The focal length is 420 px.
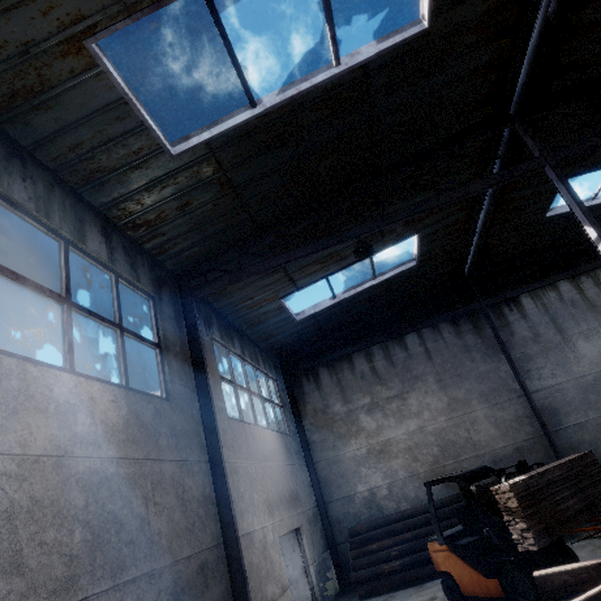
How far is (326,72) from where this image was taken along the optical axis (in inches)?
255

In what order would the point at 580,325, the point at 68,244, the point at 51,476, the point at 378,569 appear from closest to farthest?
the point at 51,476 → the point at 68,244 → the point at 378,569 → the point at 580,325

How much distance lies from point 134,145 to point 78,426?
4023 mm

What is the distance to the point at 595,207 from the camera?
43.3ft

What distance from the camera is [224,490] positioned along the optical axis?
7358 mm

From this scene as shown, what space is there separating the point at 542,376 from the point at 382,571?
27.3ft

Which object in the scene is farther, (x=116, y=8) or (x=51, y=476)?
(x=116, y=8)

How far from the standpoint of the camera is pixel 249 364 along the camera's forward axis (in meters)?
12.6

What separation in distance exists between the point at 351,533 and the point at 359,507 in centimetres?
163

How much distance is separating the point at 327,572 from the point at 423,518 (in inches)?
133

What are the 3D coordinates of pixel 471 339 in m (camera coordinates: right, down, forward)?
(6.30, 1.45, 15.22)

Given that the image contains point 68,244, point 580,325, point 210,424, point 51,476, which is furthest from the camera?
point 580,325

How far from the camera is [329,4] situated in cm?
563

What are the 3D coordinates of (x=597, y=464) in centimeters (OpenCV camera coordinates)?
(571, 316, 786)

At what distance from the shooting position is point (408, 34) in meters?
6.38

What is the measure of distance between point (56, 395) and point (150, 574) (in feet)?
8.06

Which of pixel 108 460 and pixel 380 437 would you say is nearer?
pixel 108 460

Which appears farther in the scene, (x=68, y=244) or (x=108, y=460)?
(x=68, y=244)

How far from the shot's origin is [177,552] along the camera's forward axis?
5719 mm

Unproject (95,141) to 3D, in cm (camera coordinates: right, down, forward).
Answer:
(-289, -225, 599)

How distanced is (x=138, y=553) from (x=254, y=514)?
4173 mm

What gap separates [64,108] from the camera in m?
5.46

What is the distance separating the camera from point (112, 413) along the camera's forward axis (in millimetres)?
5445
